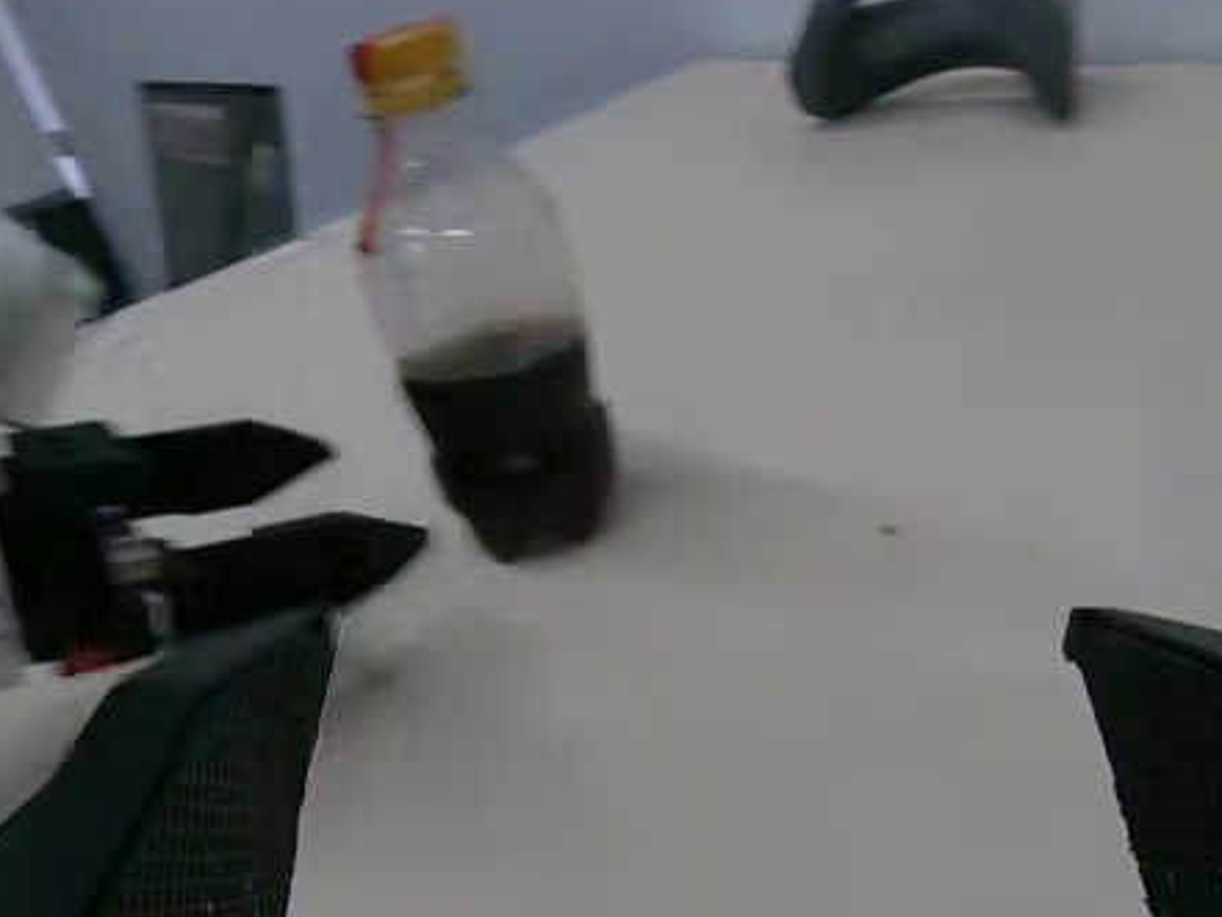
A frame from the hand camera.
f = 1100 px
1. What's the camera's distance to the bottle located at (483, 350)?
Around 305 mm.
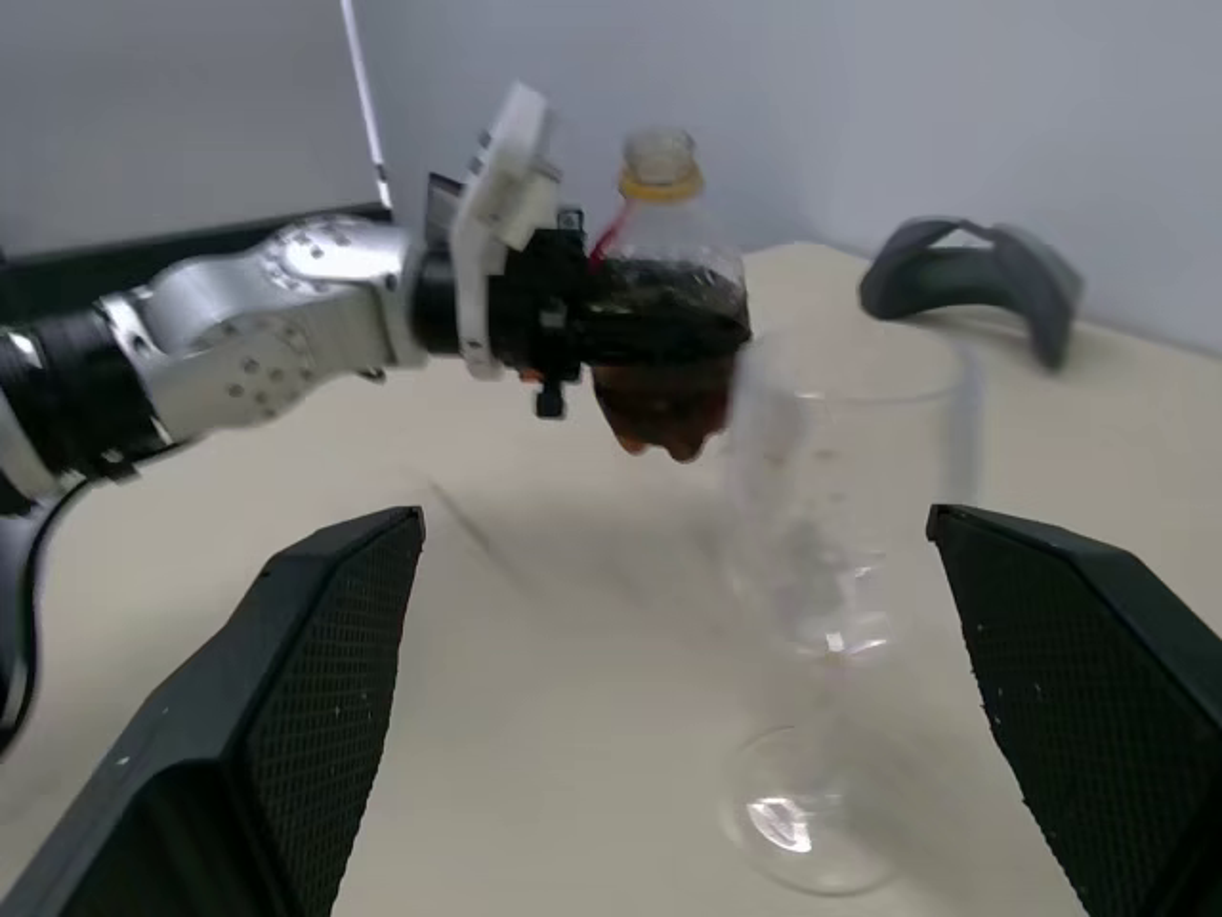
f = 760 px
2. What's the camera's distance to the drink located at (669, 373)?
Around 309 mm.
